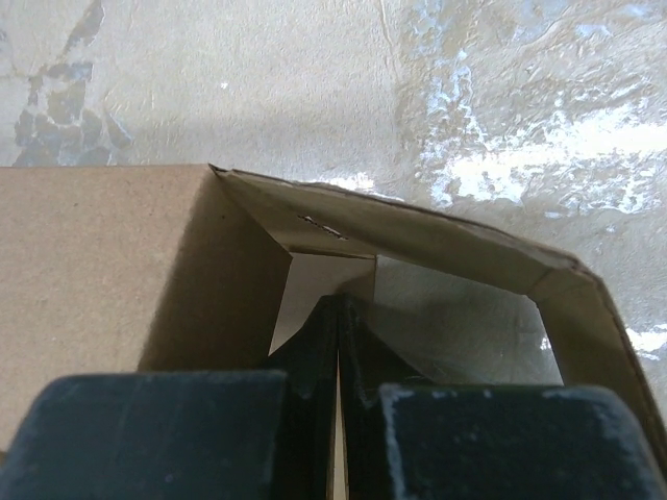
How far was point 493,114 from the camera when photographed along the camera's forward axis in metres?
0.131

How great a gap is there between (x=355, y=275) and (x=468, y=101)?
7.1 centimetres

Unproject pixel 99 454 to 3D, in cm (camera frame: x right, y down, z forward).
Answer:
(-1.8, 1.5, 3.0)

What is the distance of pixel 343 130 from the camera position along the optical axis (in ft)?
0.493

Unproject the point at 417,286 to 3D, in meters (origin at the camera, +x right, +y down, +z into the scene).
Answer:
(0.027, 0.011, 0.145)

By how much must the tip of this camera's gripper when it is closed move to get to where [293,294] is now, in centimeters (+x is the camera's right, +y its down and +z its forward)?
(-1.8, -0.3, 1.4)

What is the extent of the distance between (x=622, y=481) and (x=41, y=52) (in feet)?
0.914

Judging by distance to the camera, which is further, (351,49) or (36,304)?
(351,49)

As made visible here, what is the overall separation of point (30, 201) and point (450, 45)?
0.412ft

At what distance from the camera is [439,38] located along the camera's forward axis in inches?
5.30

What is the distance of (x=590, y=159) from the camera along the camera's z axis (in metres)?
0.121

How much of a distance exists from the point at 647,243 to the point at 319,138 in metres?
0.112

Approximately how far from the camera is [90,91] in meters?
0.198

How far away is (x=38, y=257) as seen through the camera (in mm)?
75

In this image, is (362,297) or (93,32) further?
(93,32)

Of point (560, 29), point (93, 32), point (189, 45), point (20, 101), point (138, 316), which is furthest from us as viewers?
point (20, 101)

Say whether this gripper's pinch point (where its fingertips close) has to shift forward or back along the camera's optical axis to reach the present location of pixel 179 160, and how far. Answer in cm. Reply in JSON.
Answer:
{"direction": "forward", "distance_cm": 3.1}

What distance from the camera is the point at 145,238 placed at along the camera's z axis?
73 millimetres

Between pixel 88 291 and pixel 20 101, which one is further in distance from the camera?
pixel 20 101

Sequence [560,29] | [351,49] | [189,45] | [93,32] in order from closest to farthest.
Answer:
1. [560,29]
2. [351,49]
3. [189,45]
4. [93,32]

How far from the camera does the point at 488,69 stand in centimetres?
13.0

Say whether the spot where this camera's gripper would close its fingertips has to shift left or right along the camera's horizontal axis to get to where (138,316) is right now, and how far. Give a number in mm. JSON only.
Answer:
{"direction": "left", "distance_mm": 32}

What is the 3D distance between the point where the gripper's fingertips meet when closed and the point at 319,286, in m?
0.013

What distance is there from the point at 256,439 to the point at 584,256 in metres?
0.124

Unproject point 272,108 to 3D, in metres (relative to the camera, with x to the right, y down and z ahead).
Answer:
(-0.027, -0.058, 0.161)

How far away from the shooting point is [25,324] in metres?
0.070
